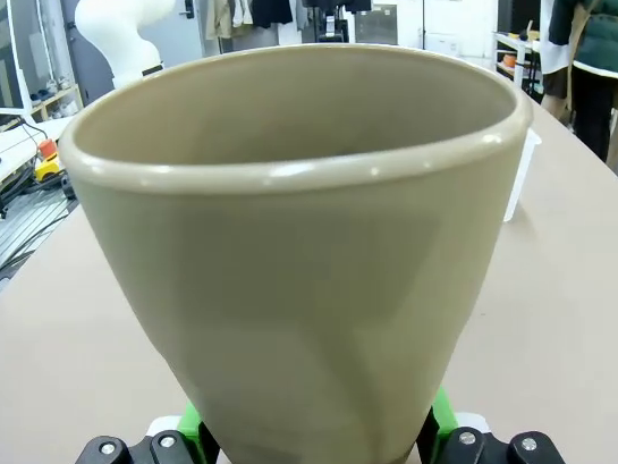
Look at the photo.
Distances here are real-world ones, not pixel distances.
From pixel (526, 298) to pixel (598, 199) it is 7.5in.
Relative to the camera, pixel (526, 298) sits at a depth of 9.3in.
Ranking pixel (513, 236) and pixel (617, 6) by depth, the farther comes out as pixel (617, 6).
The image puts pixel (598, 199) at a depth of 13.2in.
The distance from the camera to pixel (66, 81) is 113.8in.
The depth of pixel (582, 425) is 6.2in.
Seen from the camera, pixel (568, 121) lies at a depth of 86.1in.
